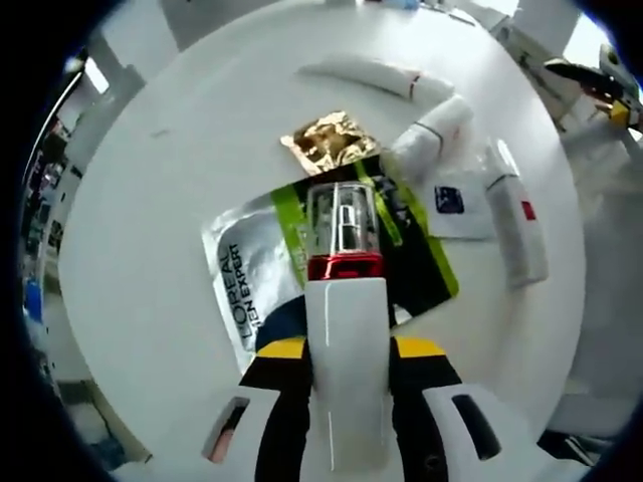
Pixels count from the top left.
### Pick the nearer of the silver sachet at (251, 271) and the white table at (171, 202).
The silver sachet.

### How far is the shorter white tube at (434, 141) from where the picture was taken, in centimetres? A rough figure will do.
13 cm.

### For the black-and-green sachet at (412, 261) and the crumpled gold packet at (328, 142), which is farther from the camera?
The crumpled gold packet.

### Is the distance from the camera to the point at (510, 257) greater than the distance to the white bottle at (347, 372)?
Yes.

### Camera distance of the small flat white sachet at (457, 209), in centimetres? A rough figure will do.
14 cm.

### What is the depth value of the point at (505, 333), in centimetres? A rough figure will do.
12 cm.

